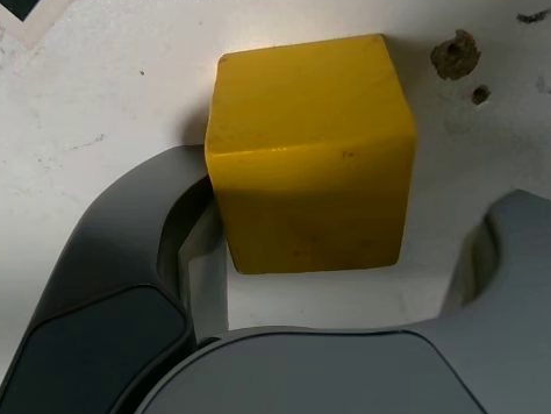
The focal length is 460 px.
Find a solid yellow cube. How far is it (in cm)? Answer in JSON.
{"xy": [312, 137], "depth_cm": 8.4}
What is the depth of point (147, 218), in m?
0.090
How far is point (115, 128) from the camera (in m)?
0.133
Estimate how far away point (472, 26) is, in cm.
10.3
